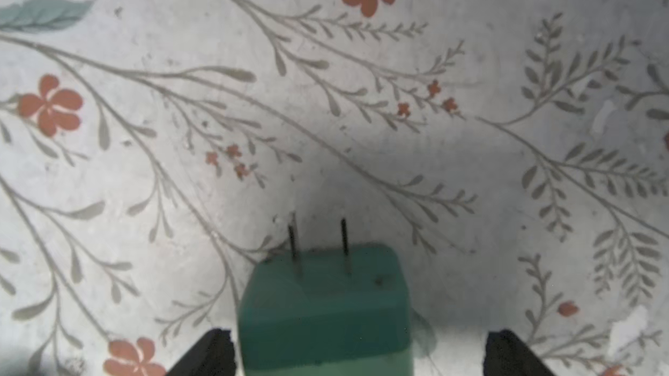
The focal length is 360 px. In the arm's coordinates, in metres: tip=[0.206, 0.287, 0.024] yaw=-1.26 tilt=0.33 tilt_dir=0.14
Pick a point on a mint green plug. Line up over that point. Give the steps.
Mint green plug: pixel (327, 351)
Where the gripper would land: (369, 351)
Gap right in the image ≈ -0.011 m
Gap up in the image ≈ 0.008 m
Image right, in the arm's axes = (cos(yaw), sin(yaw)) = (cos(-1.26), sin(-1.26)) = (0.306, -0.952)
Image up, in the arm's axes = (-sin(yaw), cos(yaw)) = (0.952, 0.306)
Move = gap right × image right + gap up × image up = -0.011 × (0.306, -0.952) + 0.008 × (0.952, 0.306) = (0.004, 0.013) m
Target = tip + move = (0.206, 0.287) + (0.004, 0.013) = (0.210, 0.300) m
Distance to move = √(0.004² + 0.013²) = 0.014 m
Lined up before the move (within 0.02 m)? 0.014 < 0.02, so yes
